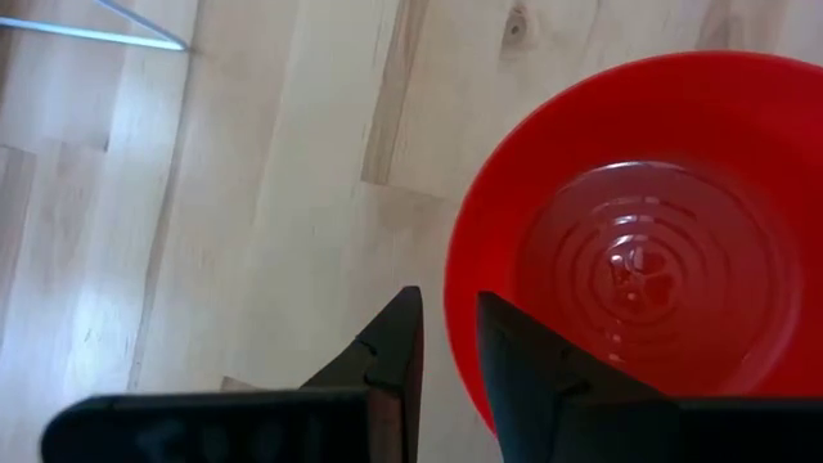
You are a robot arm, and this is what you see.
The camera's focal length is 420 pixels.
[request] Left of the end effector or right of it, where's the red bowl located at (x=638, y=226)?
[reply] right
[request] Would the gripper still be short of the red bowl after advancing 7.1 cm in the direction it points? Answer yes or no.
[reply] no
